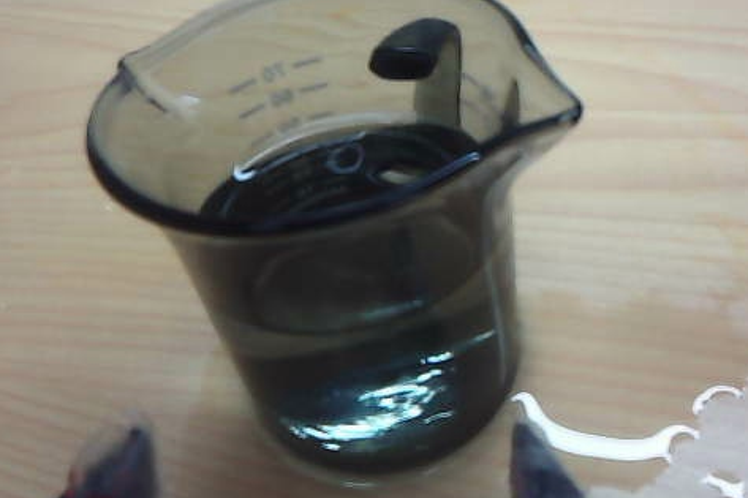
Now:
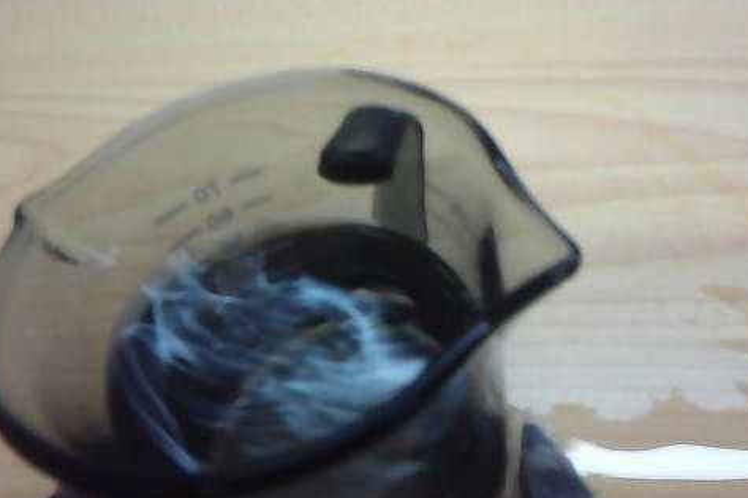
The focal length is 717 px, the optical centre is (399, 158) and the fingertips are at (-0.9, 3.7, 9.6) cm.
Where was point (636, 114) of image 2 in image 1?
[667, 70]
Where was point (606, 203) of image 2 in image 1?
[622, 139]
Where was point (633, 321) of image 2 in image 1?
[626, 235]
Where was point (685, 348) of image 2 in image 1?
[669, 259]
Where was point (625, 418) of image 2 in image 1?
[603, 306]
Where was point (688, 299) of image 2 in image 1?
[681, 222]
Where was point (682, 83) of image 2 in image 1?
[716, 46]
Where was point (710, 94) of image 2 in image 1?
[741, 57]
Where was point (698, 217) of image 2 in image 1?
[706, 157]
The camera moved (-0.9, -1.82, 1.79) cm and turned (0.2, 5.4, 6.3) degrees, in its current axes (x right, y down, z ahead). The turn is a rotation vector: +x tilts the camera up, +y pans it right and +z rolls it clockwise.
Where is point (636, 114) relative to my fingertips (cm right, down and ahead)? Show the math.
Same point in image 1: (667, 70)
Lens distortion: small
Without the rotation = (667, 70) rotated by (-0.2, -5.4, -6.3) degrees = (582, 51)
Shift in y = 51 - 114 = -63 px
Pixels from centre = 51 - 158 = -107 px
Depth = (focal length * move down - pixels from centre * move ahead) / shift = (717 * (-1.82) - (-107) * 1.79) / (-63) = (-1304.94 - (-191.53)) / (-63) = -1113.41 / (-63) = 17.7 cm
Right of the camera = (x - centre x) * depth / focal length = (636 - 399) * 17.7 / 717 = 5.9 cm
Down from the camera = (y - centre y) * depth / focal length = (114 - 158) * 17.7 / 717 = -1.1 cm
From the fingertips = (right, down, depth) - fingertips = (5.9, -1.1, 17.7) - (-0.9, 3.7, 9.6) = (6.8, -4.8, 8.1) cm
Between the fingers? no
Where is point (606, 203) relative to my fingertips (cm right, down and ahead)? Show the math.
Same point in image 1: (622, 139)
Lens distortion: small
Without the rotation = (622, 139) rotated by (-0.2, -5.4, -6.3) degrees = (547, 122)
Shift in y = 122 - 203 = -81 px
Pixels from centre = 122 - 158 = -36 px
Depth = (focal length * move down - pixels from centre * move ahead) / shift = (717 * (-1.82) - (-36) * 1.79) / (-81) = (-1304.94 - (-64.44)) / (-81) = -1240.5 / (-81) = 15.3 cm
Right of the camera = (x - centre x) * depth / focal length = (606 - 399) * 15.3 / 717 = 4.4 cm
Down from the camera = (y - centre y) * depth / focal length = (203 - 158) * 15.3 / 717 = 1.0 cm
From the fingertips = (right, down, depth) - fingertips = (4.4, 1.0, 15.3) - (-0.9, 3.7, 9.6) = (5.3, -2.7, 5.7) cm
Between the fingers? no
